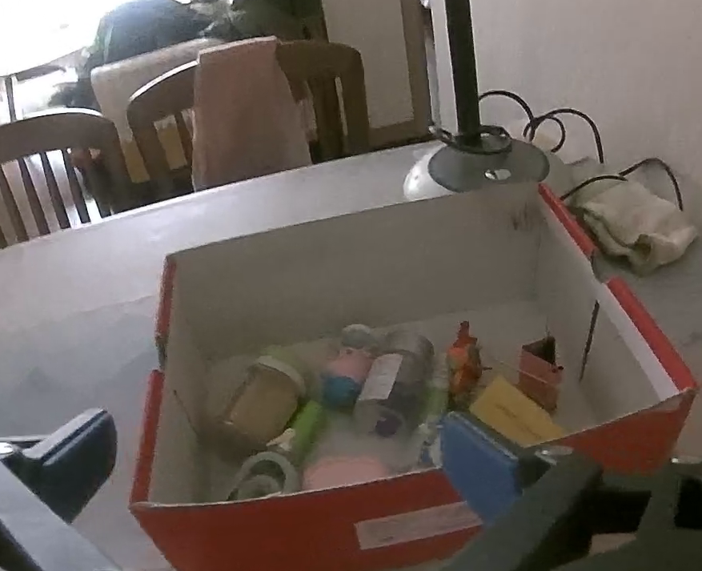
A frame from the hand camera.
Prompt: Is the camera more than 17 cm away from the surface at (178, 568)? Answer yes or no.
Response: Yes

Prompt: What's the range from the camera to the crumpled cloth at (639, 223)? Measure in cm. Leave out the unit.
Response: 51.0

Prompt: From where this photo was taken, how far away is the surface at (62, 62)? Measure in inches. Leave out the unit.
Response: 110.4

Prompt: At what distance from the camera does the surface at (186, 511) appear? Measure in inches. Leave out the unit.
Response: 9.4

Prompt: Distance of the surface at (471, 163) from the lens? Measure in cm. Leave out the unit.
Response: 58.7

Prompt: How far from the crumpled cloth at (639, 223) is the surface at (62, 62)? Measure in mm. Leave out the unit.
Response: 3141

